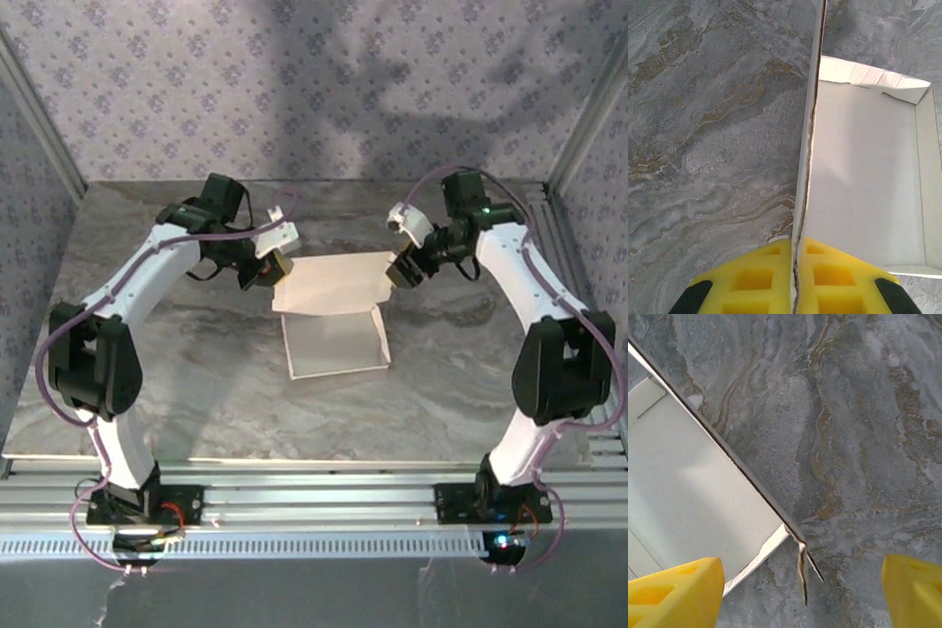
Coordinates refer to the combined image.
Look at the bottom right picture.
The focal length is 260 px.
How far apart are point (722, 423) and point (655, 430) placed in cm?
8.0

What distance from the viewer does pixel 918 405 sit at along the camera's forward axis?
26.7 cm

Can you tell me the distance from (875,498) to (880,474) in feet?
0.087

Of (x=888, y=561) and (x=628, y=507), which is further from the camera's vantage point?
(x=628, y=507)

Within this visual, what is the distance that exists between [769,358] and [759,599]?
267 mm

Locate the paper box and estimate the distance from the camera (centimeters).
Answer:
(675,485), 28.9 centimeters

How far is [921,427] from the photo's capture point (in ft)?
0.860

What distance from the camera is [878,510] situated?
251 mm

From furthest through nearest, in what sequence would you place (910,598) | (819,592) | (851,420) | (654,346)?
(654,346), (851,420), (819,592), (910,598)

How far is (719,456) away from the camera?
0.286m

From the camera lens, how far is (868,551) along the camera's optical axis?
0.243 meters

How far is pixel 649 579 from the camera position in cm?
7.6

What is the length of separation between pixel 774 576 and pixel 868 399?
21.2cm

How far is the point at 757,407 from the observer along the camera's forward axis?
0.968 feet

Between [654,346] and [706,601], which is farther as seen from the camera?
[654,346]

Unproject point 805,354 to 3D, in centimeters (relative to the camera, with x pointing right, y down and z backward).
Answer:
(2.5, -13.9, -30.1)

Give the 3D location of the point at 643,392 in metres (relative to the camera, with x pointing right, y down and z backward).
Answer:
(-0.170, -0.094, -0.315)

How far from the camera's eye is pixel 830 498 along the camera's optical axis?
26.0 cm
